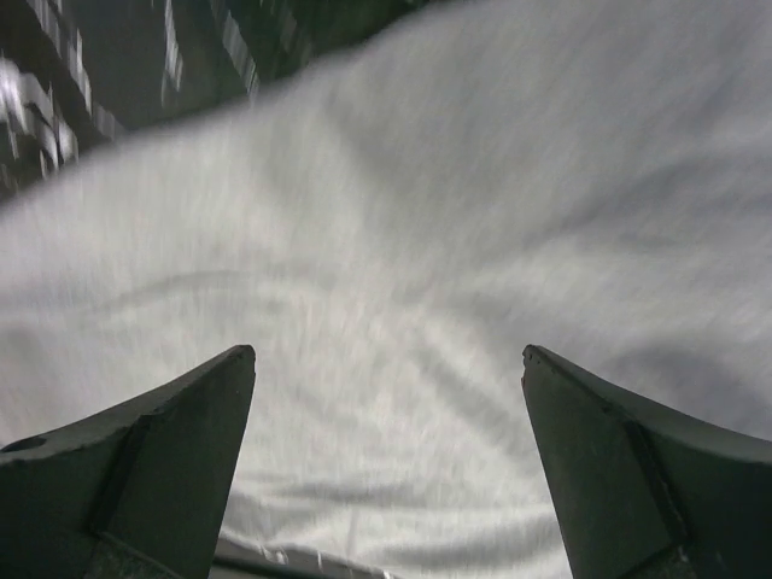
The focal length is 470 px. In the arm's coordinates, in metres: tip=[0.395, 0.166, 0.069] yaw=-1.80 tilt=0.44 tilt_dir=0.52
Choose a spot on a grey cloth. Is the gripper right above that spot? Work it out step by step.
Grey cloth: pixel (515, 174)
Going straight down, the gripper lands at: (430, 268)
Error right in the picture ≈ 0.029 m
Error up in the picture ≈ 0.043 m
Picture right, in the arm's axes = (cos(yaw), sin(yaw)) = (cos(-1.80), sin(-1.80)) = (-0.227, -0.974)
Picture up, in the arm's axes = (-sin(yaw), cos(yaw)) = (0.974, -0.227)
Move = error right × picture right + error up × picture up = 0.029 × (-0.227, -0.974) + 0.043 × (0.974, -0.227) = (0.035, -0.038) m
Target = tip + move = (0.395, 0.166) + (0.035, -0.038) = (0.430, 0.128) m
Distance to move = √(0.035² + (-0.038)²) = 0.052 m
Lined up (within 0.02 m)? 0.052 ≥ 0.02, so no
